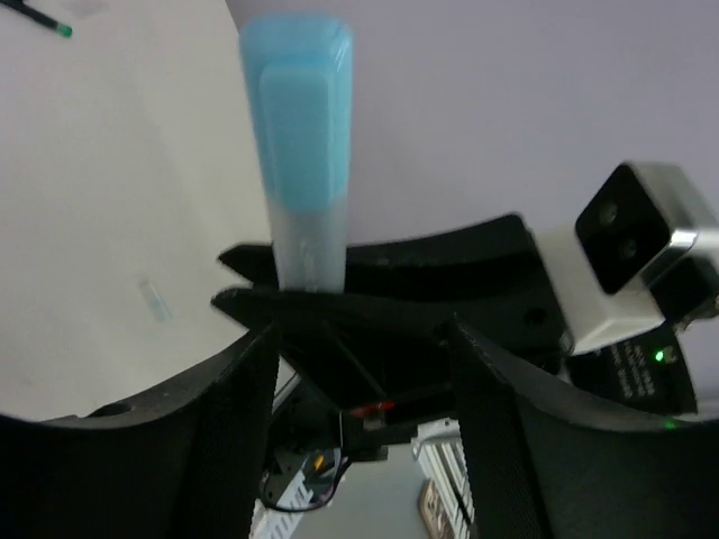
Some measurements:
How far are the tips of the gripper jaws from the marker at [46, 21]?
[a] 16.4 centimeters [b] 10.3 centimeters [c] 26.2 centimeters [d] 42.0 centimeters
d
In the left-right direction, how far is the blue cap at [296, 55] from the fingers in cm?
left by 1.2 centimeters
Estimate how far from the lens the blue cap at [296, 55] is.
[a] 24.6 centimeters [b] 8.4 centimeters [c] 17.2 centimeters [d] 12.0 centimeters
b
